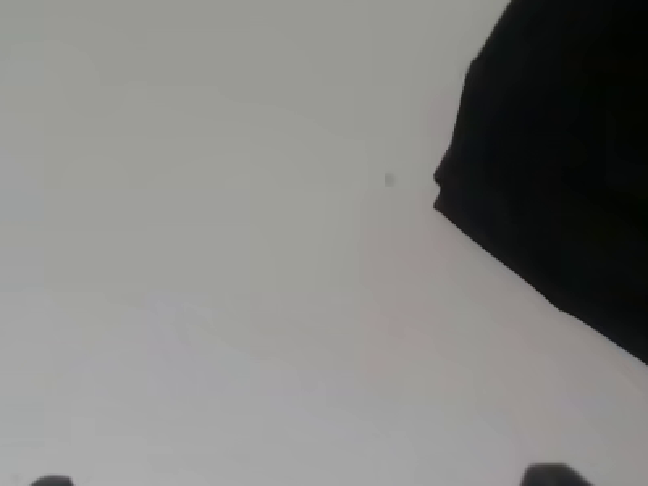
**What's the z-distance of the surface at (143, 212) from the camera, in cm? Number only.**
31.2

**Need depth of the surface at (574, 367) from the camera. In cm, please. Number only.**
28.9

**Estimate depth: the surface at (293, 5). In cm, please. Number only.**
31.2

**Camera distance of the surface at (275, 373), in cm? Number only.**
30.0

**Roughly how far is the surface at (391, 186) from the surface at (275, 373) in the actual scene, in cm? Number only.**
6.7

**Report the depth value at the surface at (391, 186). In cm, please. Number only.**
30.1

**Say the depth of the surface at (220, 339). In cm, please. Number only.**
30.3

